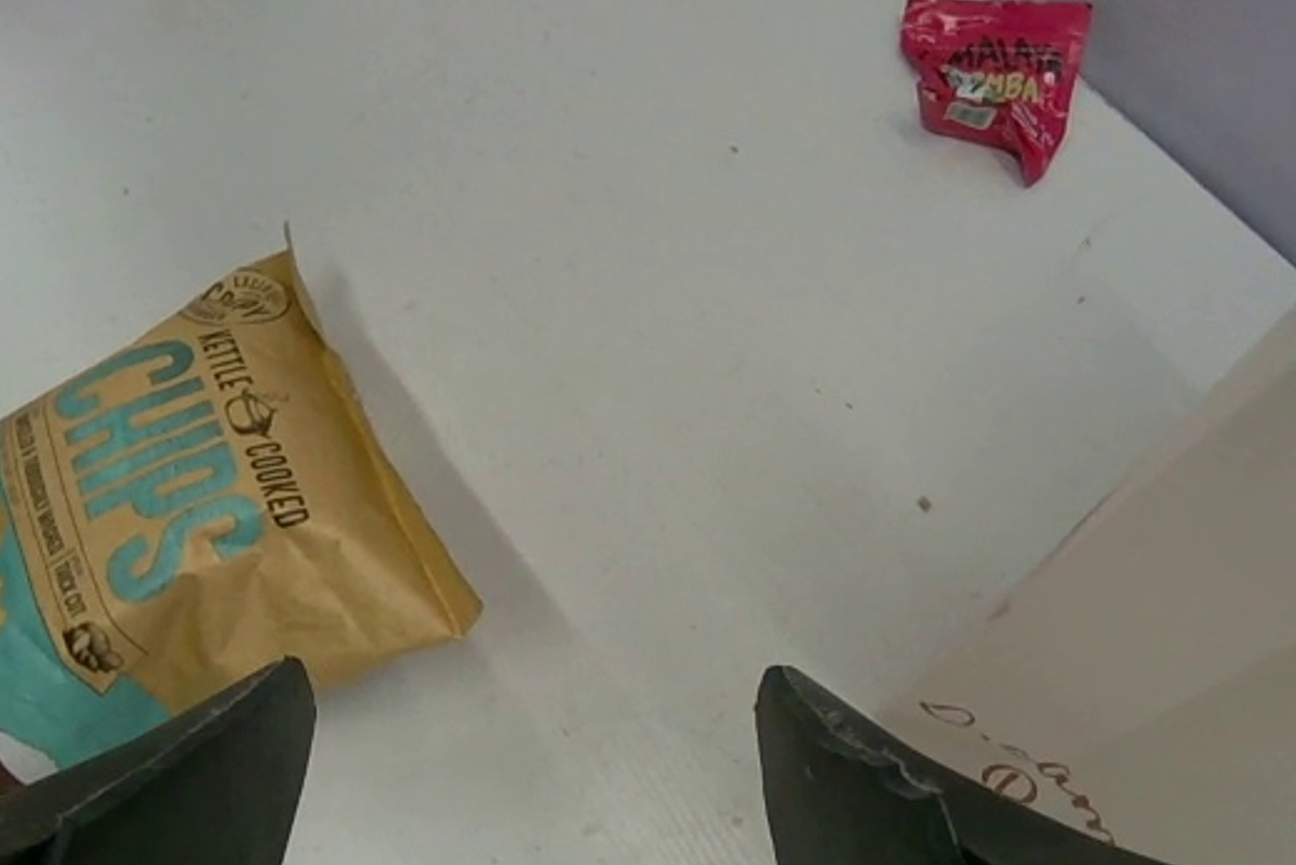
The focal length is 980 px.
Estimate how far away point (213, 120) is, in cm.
51.3
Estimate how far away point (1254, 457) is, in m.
0.17
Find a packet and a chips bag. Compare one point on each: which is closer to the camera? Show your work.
Packet: at (998, 66), depth: about 48.4 cm
Chips bag: at (193, 517), depth: about 32.7 cm
Depths: 32.7 < 48.4
Answer: chips bag
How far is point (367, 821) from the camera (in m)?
0.39
